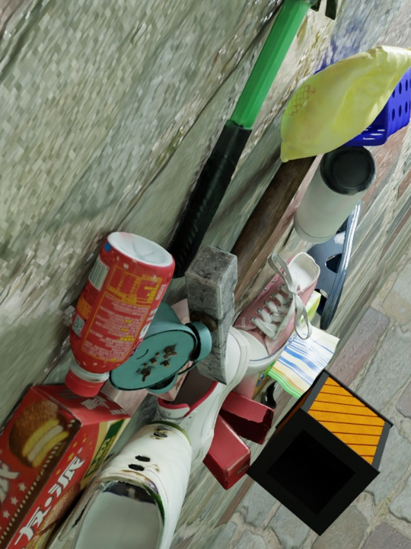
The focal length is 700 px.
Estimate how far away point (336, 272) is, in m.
1.19
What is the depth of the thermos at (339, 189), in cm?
90.0
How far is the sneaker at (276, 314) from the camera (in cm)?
102.8
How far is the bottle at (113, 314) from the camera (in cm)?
57.0
